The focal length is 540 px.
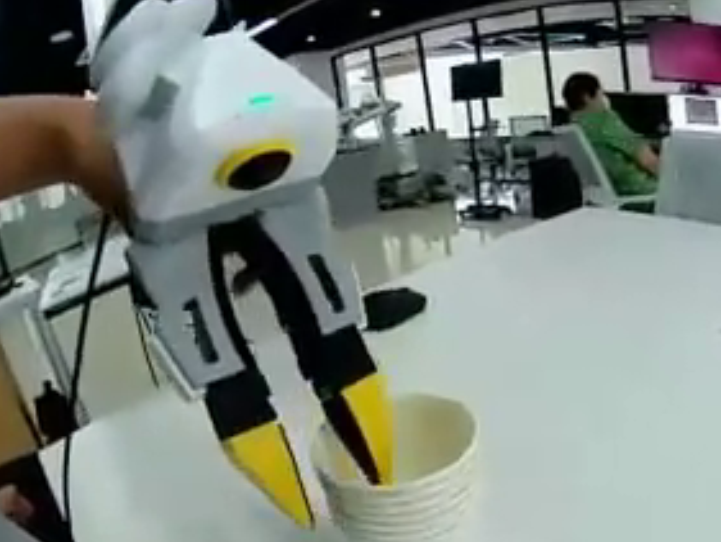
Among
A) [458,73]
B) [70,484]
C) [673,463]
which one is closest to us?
[673,463]

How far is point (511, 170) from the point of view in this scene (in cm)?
530.6

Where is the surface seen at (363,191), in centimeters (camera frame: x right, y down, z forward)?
(2.2, -80.0, 537.0)

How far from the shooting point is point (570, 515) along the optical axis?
0.30 metres

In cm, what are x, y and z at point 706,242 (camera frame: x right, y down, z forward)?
(63.9, -8.9, 86.7)

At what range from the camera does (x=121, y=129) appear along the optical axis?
0.560ft

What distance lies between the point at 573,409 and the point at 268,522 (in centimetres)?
26.2

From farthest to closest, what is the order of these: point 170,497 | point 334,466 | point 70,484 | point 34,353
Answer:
point 34,353, point 70,484, point 170,497, point 334,466

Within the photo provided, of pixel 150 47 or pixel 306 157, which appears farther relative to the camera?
pixel 306 157

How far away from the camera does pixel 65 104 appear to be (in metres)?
0.23

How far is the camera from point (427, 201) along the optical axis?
224.03 inches

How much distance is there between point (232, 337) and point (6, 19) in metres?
4.90

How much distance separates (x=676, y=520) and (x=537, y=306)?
393 millimetres

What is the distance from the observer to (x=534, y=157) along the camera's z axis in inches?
177.49

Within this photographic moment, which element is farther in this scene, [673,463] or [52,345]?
[52,345]

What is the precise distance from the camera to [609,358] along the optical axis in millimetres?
492

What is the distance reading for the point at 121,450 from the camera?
47.6 centimetres

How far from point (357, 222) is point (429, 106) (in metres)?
1.64

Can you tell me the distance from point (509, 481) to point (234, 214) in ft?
0.85

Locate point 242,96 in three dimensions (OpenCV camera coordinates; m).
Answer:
(-0.037, -0.057, 0.163)

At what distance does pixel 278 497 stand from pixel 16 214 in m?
6.06

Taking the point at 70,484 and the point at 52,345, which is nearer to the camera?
the point at 70,484

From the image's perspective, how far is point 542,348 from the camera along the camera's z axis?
0.54 meters
